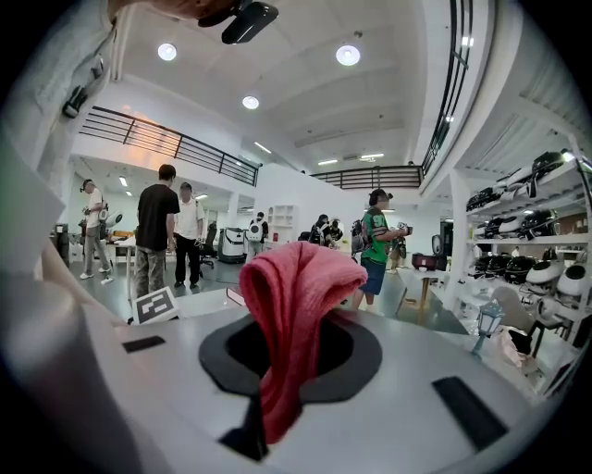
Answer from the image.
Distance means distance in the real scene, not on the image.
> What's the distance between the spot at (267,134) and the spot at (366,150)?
roughly 5.12 metres
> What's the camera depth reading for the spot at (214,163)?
roughly 4.06 metres
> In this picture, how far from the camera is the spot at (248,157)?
roughly 6.49 metres
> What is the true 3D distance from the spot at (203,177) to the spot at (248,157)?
roughly 3.57 metres
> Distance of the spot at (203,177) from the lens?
roughly 3.67 metres
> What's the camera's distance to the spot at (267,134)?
roughly 5.76 metres
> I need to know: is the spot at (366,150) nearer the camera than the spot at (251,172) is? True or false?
false
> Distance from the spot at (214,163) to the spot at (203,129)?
roughly 1.31 metres
